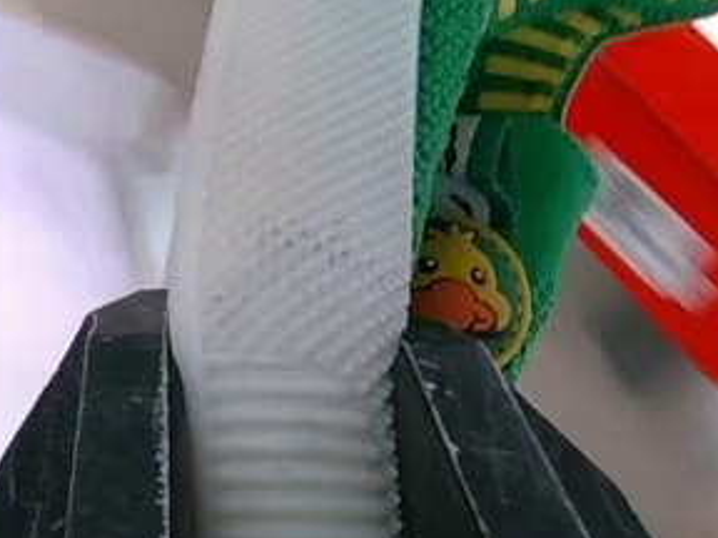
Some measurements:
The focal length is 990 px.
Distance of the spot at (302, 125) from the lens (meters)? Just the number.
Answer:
0.076
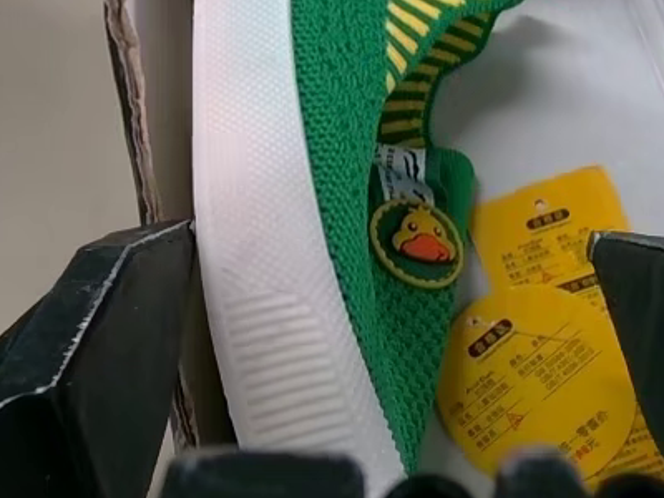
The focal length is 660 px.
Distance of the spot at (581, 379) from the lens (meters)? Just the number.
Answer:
0.152
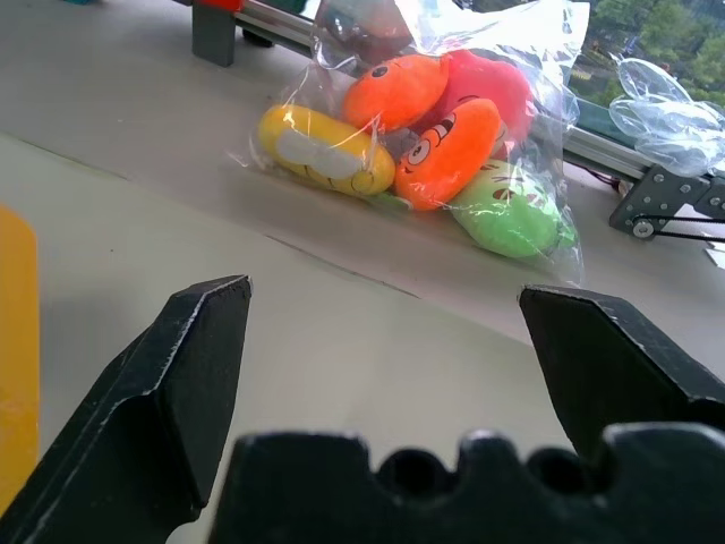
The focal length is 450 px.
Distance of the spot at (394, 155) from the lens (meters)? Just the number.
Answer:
0.293
